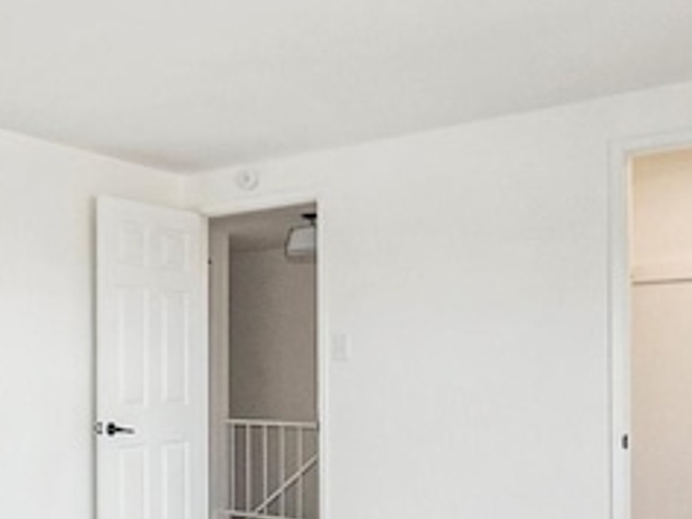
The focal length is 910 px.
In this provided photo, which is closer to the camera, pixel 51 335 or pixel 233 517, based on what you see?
pixel 51 335

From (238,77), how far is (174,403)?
6.31ft

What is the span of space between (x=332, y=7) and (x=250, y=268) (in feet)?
16.7

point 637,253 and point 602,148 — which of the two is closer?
point 602,148

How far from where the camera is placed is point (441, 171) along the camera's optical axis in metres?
4.39

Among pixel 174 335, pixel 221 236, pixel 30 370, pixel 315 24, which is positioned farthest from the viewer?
pixel 221 236

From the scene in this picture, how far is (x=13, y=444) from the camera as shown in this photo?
12.6 feet

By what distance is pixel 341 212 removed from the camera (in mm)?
4614

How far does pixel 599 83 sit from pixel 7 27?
2235 mm

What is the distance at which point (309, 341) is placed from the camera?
7.52m

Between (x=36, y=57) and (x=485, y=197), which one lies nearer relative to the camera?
(x=36, y=57)

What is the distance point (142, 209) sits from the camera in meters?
4.58

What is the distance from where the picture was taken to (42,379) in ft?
13.3

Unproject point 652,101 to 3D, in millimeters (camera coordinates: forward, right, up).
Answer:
(3990, 1130, 581)

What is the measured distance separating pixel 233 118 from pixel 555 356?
5.50ft

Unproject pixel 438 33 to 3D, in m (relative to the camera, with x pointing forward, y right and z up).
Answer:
(3.21, 0.27, 0.71)

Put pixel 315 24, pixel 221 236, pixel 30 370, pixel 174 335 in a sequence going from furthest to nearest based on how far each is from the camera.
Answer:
pixel 221 236
pixel 174 335
pixel 30 370
pixel 315 24

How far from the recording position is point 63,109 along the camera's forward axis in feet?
12.3

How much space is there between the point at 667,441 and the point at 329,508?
1700 mm

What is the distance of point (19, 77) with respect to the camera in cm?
332

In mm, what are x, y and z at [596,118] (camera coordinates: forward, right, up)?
(4082, 955, 536)

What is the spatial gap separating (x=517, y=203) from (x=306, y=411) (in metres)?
3.71

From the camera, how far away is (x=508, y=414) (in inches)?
161
